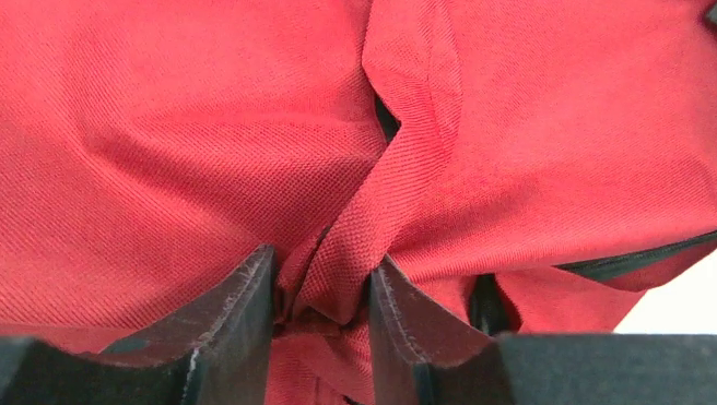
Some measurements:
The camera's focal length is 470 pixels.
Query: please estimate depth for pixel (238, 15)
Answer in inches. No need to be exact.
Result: Roughly 7 in
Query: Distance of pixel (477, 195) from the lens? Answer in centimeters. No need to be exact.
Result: Roughly 17 cm
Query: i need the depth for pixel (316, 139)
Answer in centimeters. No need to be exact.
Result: Roughly 15 cm
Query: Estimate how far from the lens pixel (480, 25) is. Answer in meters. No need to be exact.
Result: Roughly 0.19 m
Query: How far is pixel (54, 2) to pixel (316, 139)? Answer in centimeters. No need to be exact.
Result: Roughly 10 cm
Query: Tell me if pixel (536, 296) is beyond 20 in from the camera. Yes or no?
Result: No
